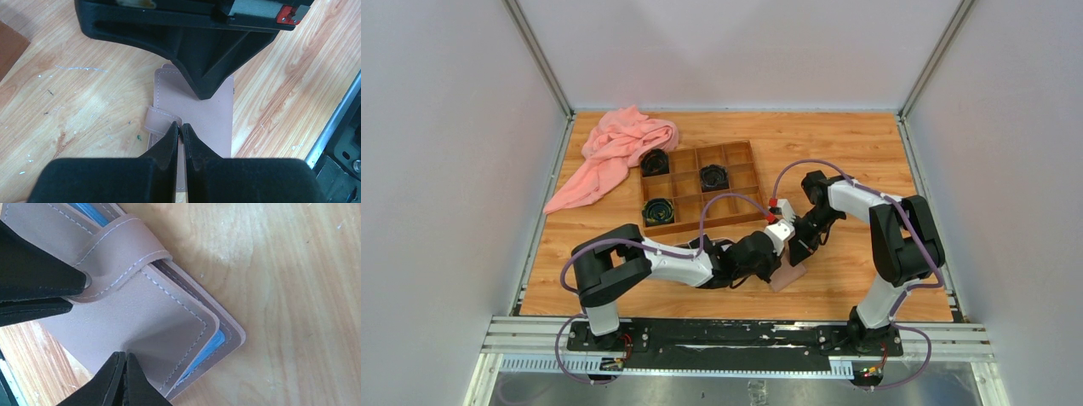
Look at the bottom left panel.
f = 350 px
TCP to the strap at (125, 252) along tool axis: 17 millimetres
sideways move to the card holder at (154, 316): 12 millimetres to the right
